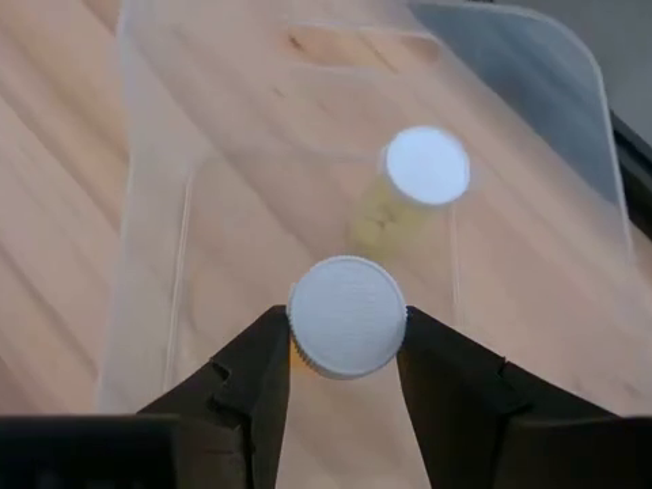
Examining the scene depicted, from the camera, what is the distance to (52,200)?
0.18m

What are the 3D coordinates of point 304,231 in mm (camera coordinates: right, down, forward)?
(-9, -6, 189)

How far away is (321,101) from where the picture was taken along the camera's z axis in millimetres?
212

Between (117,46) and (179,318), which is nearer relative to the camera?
(179,318)

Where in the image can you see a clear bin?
(554, 163)

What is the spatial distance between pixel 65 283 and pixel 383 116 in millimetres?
160

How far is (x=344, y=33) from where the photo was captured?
22.7 cm

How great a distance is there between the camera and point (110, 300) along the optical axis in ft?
0.56

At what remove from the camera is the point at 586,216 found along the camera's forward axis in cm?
21.3

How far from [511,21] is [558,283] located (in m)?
0.13

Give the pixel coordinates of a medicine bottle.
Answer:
(345,318)

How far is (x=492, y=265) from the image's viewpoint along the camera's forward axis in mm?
197

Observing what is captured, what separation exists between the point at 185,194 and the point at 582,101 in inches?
7.86

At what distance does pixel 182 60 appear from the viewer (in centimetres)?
20.9

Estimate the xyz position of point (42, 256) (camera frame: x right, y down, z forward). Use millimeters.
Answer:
(-115, 5, 171)

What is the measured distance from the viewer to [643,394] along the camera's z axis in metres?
0.19

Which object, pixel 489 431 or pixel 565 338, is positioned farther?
pixel 565 338

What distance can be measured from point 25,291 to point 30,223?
2.9 cm

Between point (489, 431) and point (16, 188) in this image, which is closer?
point (489, 431)
